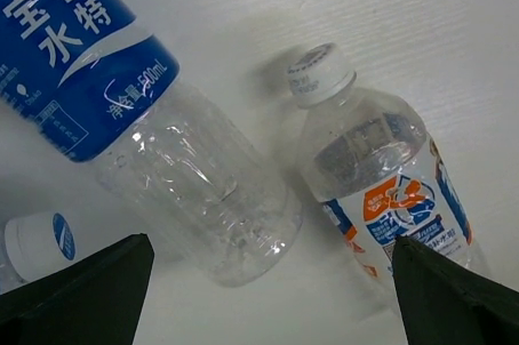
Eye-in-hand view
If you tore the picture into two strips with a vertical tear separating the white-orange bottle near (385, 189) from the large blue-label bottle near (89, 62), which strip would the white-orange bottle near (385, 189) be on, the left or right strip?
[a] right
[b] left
a
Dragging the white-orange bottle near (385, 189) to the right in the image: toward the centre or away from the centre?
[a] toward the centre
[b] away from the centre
b
